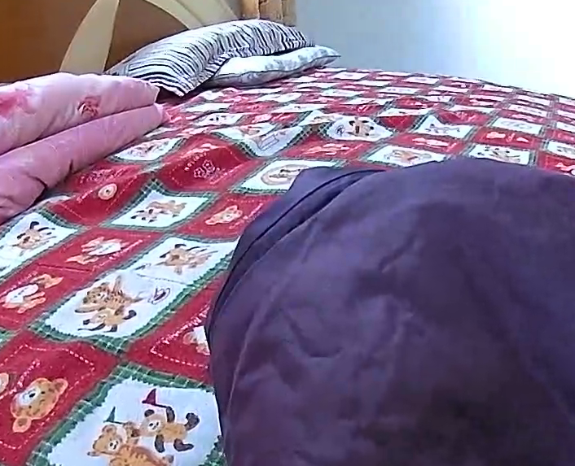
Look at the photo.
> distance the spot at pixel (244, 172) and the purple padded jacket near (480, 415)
about 497 mm
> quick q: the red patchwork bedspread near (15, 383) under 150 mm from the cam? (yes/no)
no
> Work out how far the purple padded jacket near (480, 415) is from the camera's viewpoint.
about 88 mm
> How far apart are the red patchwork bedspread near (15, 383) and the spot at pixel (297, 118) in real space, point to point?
about 614 mm
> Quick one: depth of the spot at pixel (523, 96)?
about 1099 mm
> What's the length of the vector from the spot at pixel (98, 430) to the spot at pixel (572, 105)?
about 1198 mm
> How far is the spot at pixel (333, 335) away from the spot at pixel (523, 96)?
about 1187 mm
